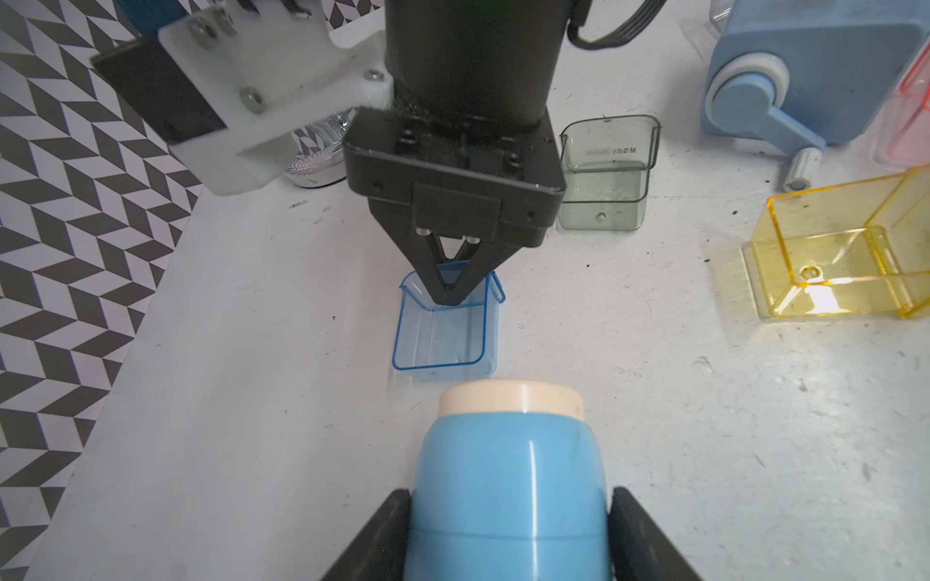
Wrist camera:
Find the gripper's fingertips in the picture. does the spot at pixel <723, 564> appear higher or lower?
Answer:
The spot at pixel <723, 564> is lower in the picture.
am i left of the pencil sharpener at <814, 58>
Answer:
Yes.
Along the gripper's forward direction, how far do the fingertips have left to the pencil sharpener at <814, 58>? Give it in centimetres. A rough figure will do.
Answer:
Looks like 12 centimetres.
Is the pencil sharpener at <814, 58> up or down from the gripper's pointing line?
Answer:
Shift up.
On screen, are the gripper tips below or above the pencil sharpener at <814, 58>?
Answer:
In the shot, the gripper tips are below the pencil sharpener at <814, 58>.
